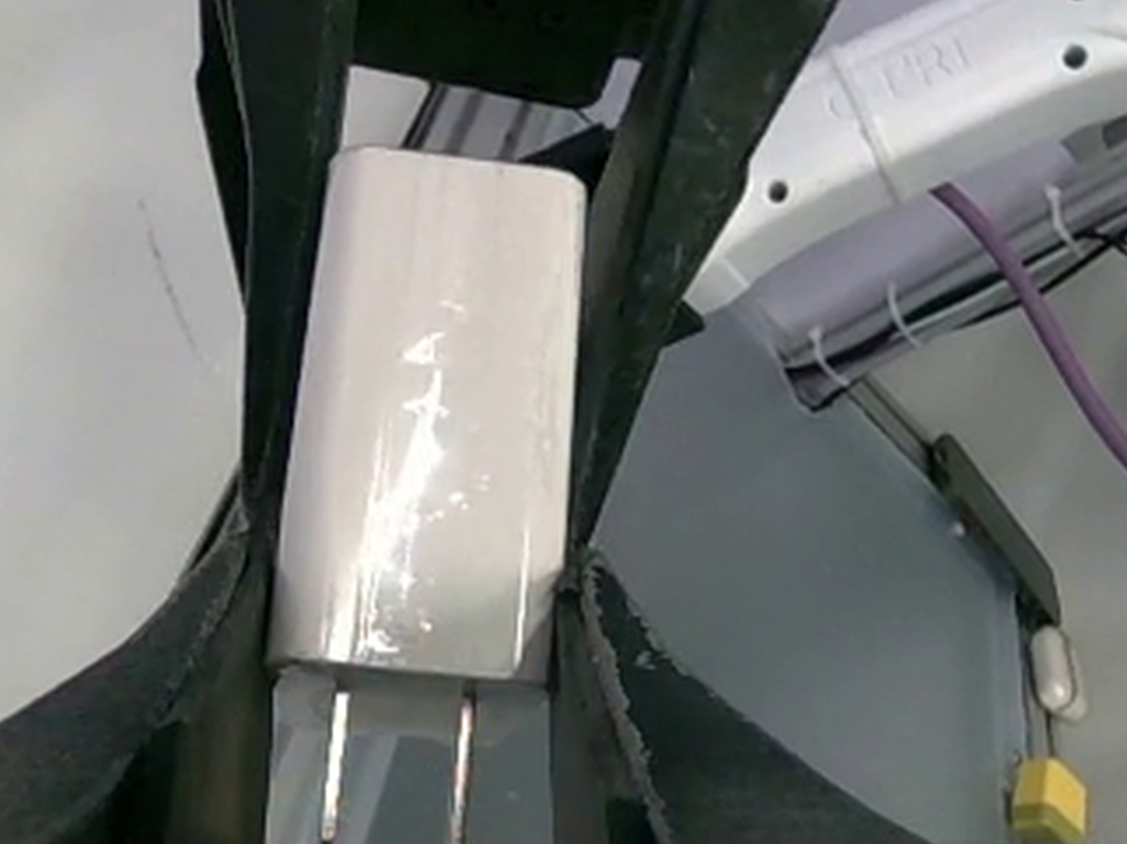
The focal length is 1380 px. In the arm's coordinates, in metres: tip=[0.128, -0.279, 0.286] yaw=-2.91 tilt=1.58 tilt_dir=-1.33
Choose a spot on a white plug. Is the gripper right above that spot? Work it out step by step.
White plug: at (425, 520)
Going straight down, the gripper lands at: (430, 571)
Error right in the picture ≈ -0.008 m
Error up in the picture ≈ -0.002 m
Picture right, in the arm's axes = (cos(yaw), sin(yaw)) = (cos(-2.91), sin(-2.91)) = (-0.973, -0.230)
Picture up, in the arm's axes = (-sin(yaw), cos(yaw)) = (0.230, -0.973)
Move = error right · picture right + error up · picture up = -0.008 · (-0.973, -0.230) + (-0.002) · (0.230, -0.973) = (0.007, 0.004) m
Target = tip + move = (0.128, -0.279) + (0.007, 0.004) = (0.135, -0.275) m
Distance to move = √(0.007² + 0.004²) = 0.008 m
Lined up (within 0.02 m)? 0.008 < 0.02, so yes
